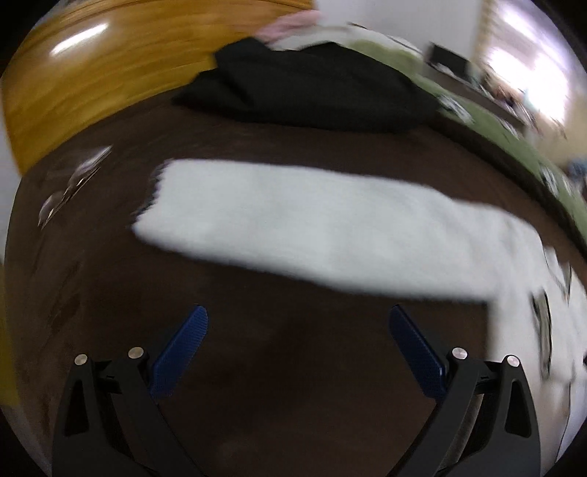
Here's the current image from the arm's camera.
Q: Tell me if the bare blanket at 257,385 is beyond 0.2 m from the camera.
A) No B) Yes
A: A)
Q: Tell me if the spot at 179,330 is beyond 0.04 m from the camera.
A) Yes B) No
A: A)
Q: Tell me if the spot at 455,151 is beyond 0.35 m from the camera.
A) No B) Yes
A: B)
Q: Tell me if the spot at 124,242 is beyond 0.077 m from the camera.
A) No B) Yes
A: B)
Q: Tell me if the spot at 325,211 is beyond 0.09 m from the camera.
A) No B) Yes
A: B)
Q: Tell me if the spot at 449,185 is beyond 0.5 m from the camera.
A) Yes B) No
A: B)
